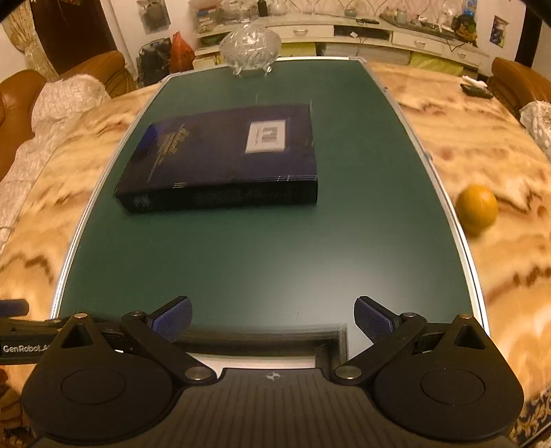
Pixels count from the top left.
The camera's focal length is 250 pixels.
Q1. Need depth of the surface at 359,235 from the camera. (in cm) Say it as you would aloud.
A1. Twenty-nine centimetres

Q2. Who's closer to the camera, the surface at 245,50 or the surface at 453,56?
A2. The surface at 245,50

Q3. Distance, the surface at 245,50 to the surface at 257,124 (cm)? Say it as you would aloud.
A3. Twenty-nine centimetres

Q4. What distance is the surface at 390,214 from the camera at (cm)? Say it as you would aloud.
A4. Thirty centimetres

